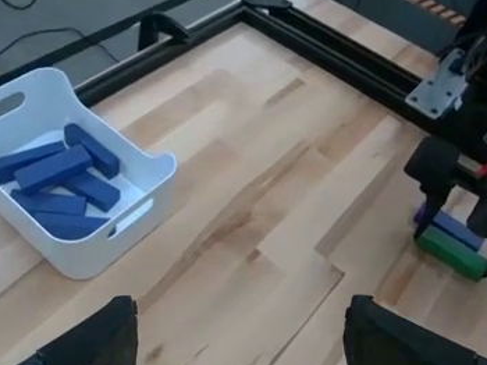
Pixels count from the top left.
how much do we translate the arm in the plane perpendicular to the gripper's axis to target the white plastic bin seen at (x=48, y=107)
Give it in metres.
Left by 0.18 m; up by 0.02 m.
Sideways move to line up with the green block seen at (x=437, y=244), please. Give it in metres.
Right by 0.24 m.
Estimate how much forward motion is left before the fingertips come level with the white plastic bin seen at (x=48, y=107). Give it in metres.
0.41 m.
Lateral shift needed to align the end effector with the blue block seen at (x=106, y=162), in metres?
Left by 0.11 m.
